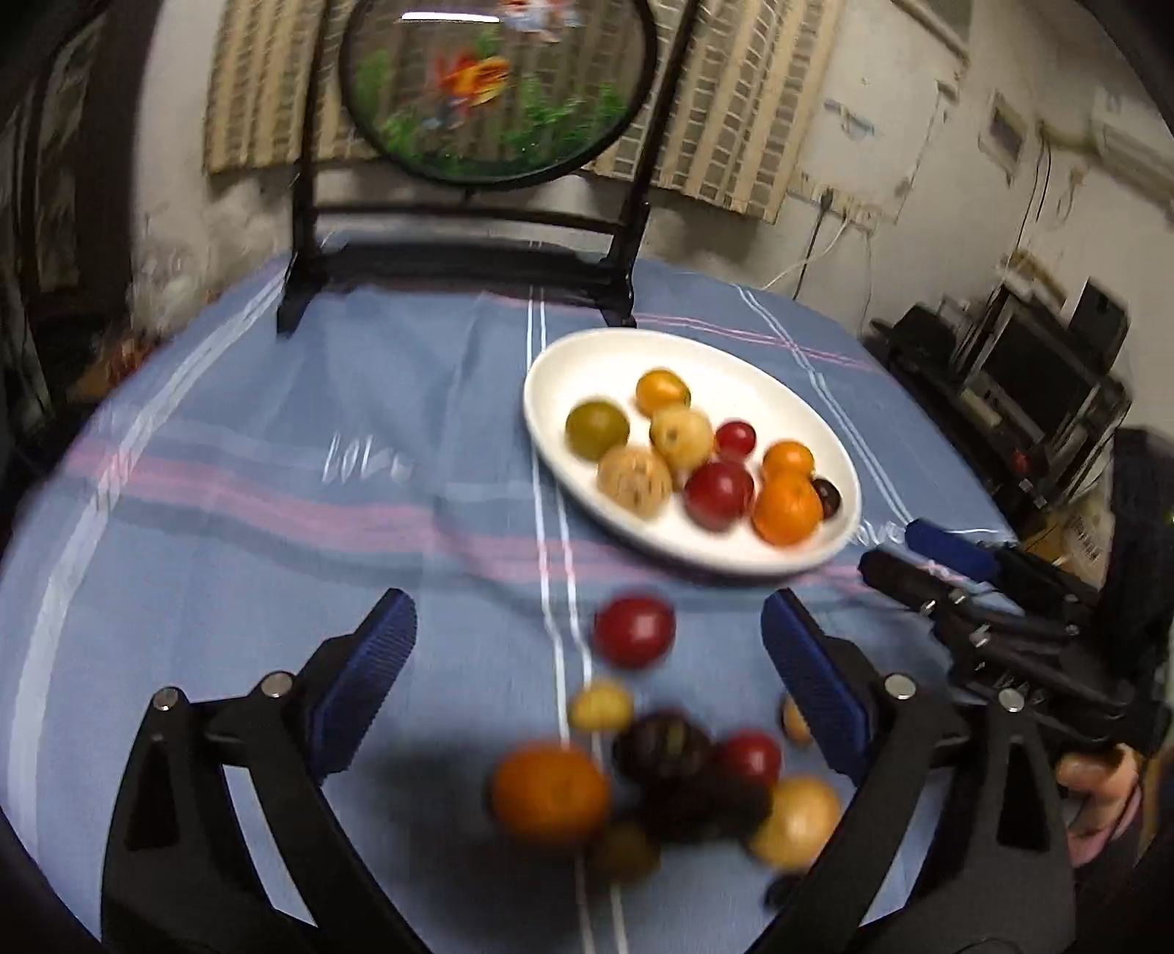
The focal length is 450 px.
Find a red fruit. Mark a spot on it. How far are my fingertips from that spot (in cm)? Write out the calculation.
Where the fingertips would meet: at (586, 582), depth ≈ 13.1 cm
Red fruit: at (634, 630), depth ≈ 18.2 cm
Forward = object depth − fingertip depth = 18.2 − 13.1 = 5.1 cm
Right of the fingertips ≈ 2.0 cm
Down from the fingertips ≈ 3.6 cm
Straight-line distance = √(forward² + right² + down²) = √(5.1² + 2.0² + 3.6²) = 6.6 cm
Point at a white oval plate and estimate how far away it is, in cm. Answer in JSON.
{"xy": [742, 366], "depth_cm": 39.6}
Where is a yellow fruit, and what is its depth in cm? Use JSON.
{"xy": [795, 821], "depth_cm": 12.6}
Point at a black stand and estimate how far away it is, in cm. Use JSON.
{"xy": [499, 88], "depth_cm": 30.0}
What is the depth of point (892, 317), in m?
1.193
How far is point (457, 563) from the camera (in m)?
0.213
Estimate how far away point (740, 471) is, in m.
0.254
